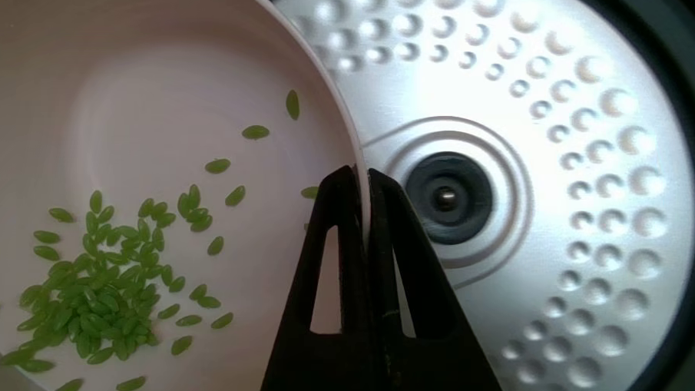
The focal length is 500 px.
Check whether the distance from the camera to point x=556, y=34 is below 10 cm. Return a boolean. False
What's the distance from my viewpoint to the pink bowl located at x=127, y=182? 17 cm.
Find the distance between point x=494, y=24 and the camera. 18 cm.
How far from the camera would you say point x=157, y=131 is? 17 cm.
